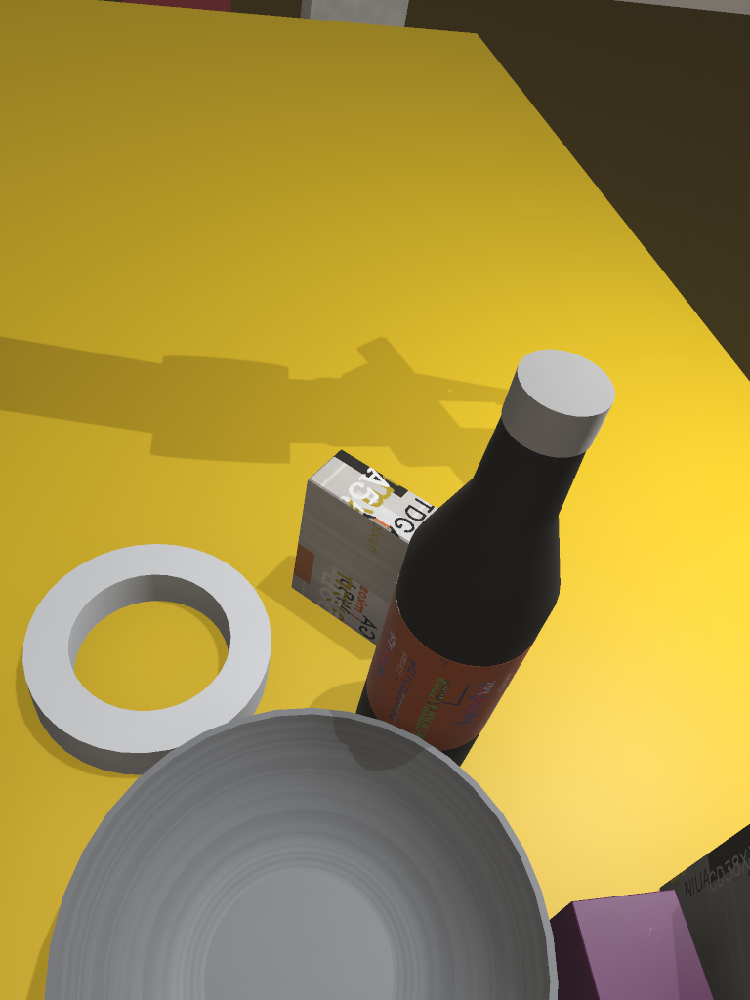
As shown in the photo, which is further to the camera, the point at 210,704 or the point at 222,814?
the point at 210,704

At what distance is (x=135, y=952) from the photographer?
0.312 meters

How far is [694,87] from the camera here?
3.793m

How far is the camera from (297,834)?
1.184 ft

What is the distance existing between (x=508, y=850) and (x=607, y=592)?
0.203m

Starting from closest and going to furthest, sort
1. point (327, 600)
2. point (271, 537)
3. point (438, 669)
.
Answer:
1. point (438, 669)
2. point (327, 600)
3. point (271, 537)

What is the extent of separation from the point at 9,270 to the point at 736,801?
0.587 meters

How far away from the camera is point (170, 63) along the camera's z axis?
0.874 meters

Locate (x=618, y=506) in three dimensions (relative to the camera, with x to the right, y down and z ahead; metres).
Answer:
(0.162, 0.004, 0.542)

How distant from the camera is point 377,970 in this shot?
0.335 metres

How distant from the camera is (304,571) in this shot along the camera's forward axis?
439mm

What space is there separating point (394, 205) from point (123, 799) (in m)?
0.598

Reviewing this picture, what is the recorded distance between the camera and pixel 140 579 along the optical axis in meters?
0.419

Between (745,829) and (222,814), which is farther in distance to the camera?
(222,814)

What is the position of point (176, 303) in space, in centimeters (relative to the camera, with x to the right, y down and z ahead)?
(-14.8, -14.7, 60.7)

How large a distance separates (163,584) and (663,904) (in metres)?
0.273

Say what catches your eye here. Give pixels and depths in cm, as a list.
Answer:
- bottle [486, 562]: 27.8 cm

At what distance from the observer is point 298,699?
413mm
